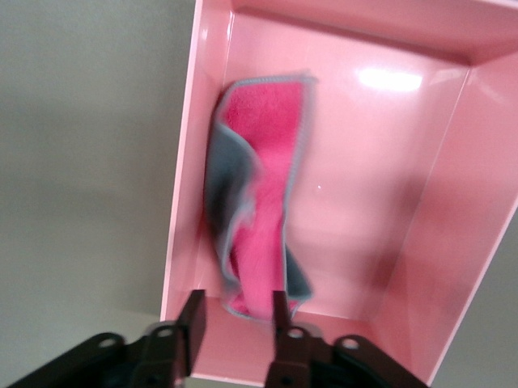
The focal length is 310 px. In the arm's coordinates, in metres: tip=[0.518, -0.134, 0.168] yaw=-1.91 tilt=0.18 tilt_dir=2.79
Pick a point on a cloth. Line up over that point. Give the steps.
Cloth: pixel (259, 218)
Where the gripper would land: (248, 217)
Error right in the image: about 0.010 m
Error up in the image: about -0.002 m
Image right, in the arm's axes = (cos(yaw), sin(yaw)) = (cos(-1.91), sin(-1.91)) = (-0.333, -0.943)
Image up, in the arm's axes = (-sin(yaw), cos(yaw)) = (0.943, -0.333)
Move = error right * image right + error up * image up = 0.010 * (-0.333, -0.943) + (-0.002) * (0.943, -0.333) = (-0.005, -0.009) m
New position = tip + move = (0.518, -0.134) + (-0.005, -0.009) = (0.513, -0.143) m
Length of the move = sqrt((-0.005)^2 + (-0.009)^2) = 0.010 m
Lined up before moving (within 0.02 m)? 0.010 < 0.02, so yes
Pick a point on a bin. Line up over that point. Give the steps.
Bin: pixel (388, 202)
Where the gripper would land: (248, 217)
Error right in the image: about 0.147 m
Error up in the image: about 0.001 m
Image right, in the arm's axes = (cos(yaw), sin(yaw)) = (cos(-1.91), sin(-1.91)) = (-0.333, -0.943)
Image up, in the arm's axes = (-sin(yaw), cos(yaw)) = (0.943, -0.333)
Move = error right * image right + error up * image up = 0.147 * (-0.333, -0.943) + 0.001 * (0.943, -0.333) = (-0.048, -0.139) m
New position = tip + move = (0.518, -0.134) + (-0.048, -0.139) = (0.470, -0.273) m
Length of the move = sqrt((-0.048)^2 + (-0.139)^2) = 0.147 m
Lined up before moving (within 0.02 m)? 0.147 >= 0.02, so no
